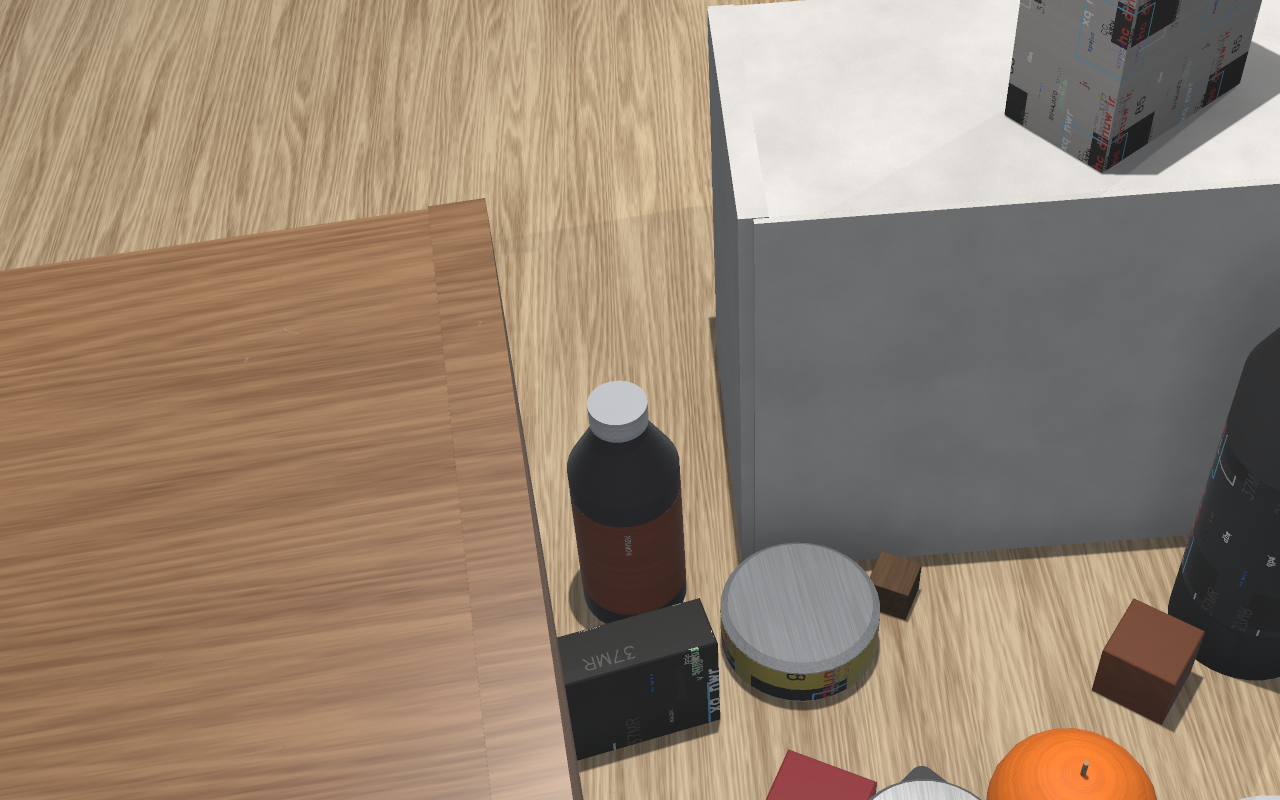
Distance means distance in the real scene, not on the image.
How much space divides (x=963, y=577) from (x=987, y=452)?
0.09 m

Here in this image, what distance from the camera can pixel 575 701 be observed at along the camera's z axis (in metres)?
0.79

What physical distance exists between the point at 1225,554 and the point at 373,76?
757mm

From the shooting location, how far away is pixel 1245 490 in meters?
0.76

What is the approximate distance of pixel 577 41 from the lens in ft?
4.17

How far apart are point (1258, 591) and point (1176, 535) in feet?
0.39

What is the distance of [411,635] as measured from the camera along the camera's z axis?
0.39 metres

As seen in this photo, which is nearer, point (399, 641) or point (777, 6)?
point (399, 641)

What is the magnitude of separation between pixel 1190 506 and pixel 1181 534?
0.083ft

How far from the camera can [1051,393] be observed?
0.81m

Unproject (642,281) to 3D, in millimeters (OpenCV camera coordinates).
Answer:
(2, -80, 1078)

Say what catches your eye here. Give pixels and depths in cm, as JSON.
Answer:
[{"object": "bottle", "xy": [626, 507], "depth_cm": 80.7}, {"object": "cube", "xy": [896, 583], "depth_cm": 86.9}]

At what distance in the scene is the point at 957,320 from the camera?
2.536 feet

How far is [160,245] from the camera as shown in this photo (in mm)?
1130

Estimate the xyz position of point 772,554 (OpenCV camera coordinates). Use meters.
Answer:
(0.072, 0.084, 0.873)

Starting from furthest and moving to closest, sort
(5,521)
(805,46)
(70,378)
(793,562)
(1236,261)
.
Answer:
(793,562) → (805,46) → (1236,261) → (70,378) → (5,521)

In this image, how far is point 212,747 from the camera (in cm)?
36.9

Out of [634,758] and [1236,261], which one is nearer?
[1236,261]
